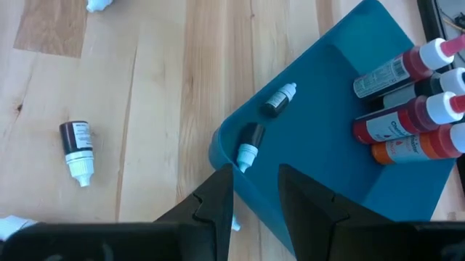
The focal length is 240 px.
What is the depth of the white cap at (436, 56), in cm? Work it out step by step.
True span: about 2.6 cm
Edges: (429, 42), (442, 66)
Apparent span = sqrt((442 - 429)^2 + (66 - 42)^2) = 27 px
Distance = focal length * true span / apparent span = 240 * 2.6 / 27 = 23.1 cm
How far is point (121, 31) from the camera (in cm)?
22.0
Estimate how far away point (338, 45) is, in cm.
31.0
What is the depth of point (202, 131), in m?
0.224
